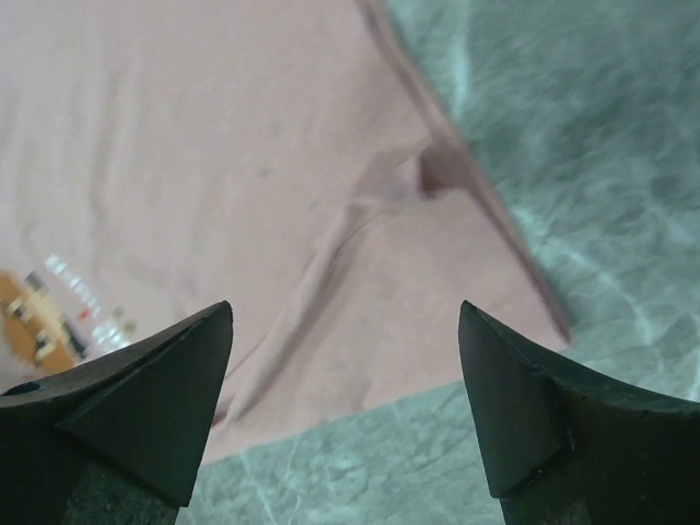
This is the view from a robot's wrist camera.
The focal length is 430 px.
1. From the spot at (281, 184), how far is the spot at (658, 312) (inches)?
7.4 in
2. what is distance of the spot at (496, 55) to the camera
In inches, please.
6.7 in
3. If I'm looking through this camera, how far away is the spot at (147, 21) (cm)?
22.4 cm
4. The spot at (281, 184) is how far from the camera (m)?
0.229 m
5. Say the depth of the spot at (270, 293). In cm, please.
26.0 cm
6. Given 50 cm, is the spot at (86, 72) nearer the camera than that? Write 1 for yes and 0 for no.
1
